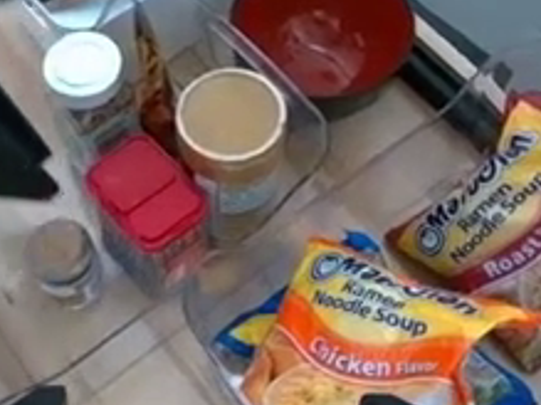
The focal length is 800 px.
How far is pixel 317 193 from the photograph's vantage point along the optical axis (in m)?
0.546

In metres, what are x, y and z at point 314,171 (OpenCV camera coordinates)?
(0.026, -0.018, 0.522)

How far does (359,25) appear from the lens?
553mm

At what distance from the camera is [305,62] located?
1.796 feet

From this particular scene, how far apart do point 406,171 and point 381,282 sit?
154 mm

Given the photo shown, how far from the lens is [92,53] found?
456 mm

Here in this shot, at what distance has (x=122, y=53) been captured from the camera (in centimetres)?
50.2

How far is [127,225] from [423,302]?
160 millimetres

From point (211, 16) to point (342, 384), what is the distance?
250mm

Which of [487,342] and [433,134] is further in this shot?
[433,134]

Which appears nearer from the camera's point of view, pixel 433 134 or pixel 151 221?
pixel 151 221

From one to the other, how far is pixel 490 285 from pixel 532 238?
0.036 meters

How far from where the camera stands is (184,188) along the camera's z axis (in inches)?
17.61

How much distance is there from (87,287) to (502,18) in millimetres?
1449

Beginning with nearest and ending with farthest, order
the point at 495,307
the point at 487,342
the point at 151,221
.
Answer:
the point at 495,307 → the point at 151,221 → the point at 487,342

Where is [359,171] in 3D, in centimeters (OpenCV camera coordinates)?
(5.6, -1.9, 55.4)

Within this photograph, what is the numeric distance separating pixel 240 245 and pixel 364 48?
15.4 centimetres

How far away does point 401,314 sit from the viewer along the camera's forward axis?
0.398m

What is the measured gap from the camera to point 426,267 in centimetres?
49.7

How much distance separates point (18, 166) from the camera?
1.228ft

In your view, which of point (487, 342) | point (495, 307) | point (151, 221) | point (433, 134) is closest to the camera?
point (495, 307)

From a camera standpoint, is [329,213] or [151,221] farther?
[329,213]

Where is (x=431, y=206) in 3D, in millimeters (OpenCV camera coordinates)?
(92, 4, 495)
